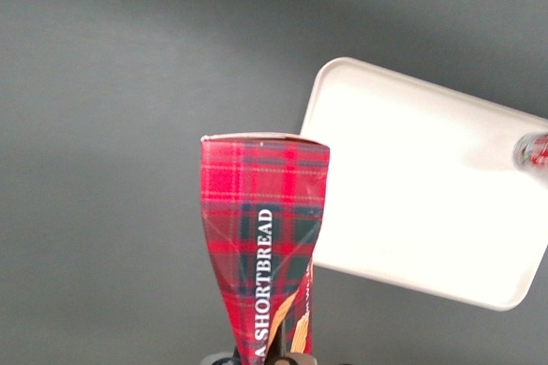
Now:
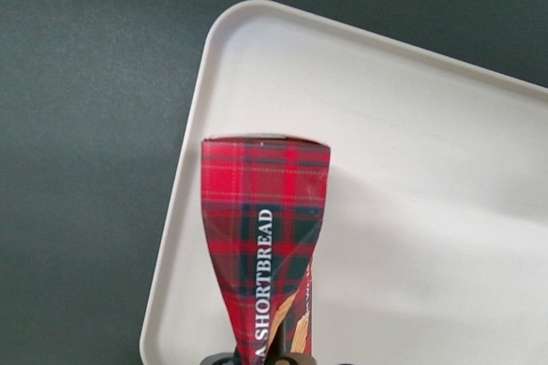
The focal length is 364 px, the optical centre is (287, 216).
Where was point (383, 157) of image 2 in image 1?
[400, 137]
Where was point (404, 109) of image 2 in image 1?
[411, 112]
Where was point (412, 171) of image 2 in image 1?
[415, 145]
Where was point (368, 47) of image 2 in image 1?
[394, 80]
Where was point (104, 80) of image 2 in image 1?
[261, 96]
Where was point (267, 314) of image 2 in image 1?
moved
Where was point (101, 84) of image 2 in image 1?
[259, 98]
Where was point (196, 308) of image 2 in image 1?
hidden
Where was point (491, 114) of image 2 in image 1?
[457, 115]
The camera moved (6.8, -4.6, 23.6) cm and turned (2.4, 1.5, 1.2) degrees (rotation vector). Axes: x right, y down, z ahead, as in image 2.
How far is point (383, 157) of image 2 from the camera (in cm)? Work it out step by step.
Match in image 1: (400, 137)
Lens distortion: small
Corrected for the turn = (400, 137) rotated by (-2.4, -1.5, -1.2) degrees = (387, 151)
Disparity in y = 151 − 157 = -6 px, too small to triangulate
Depth by eye ≈ 25.0 cm
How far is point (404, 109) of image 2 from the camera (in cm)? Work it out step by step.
Match in image 1: (411, 112)
Lens distortion: small
Corrected for the turn = (411, 112) rotated by (-2.4, -1.5, -1.2) degrees = (397, 127)
Disparity in y = 127 − 109 = 18 px
Pixels from centre = 127 − 216 = -89 px
Depth = (focal length × move down − pixels from centre × move ahead) / disparity = (364 × (-4.6) − (-89) × 23.6) / 18 = (-1674.4 − (-2100.4)) / 18 = 426 / 18 = 23.7 cm
